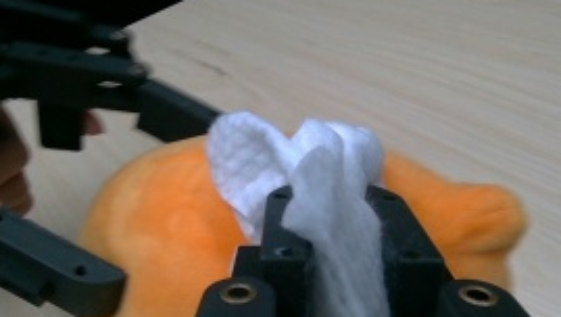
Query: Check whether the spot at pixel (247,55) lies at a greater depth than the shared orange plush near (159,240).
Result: Yes.
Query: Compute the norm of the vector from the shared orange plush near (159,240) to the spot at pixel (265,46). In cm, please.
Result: Straight line: 35.1 cm.
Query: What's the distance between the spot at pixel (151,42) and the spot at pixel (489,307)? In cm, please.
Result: About 47.8 cm, straight-line.
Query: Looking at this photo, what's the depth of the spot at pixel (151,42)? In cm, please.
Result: Looks like 48.8 cm.
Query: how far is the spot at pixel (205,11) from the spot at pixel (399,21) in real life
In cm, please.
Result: ~22.7 cm
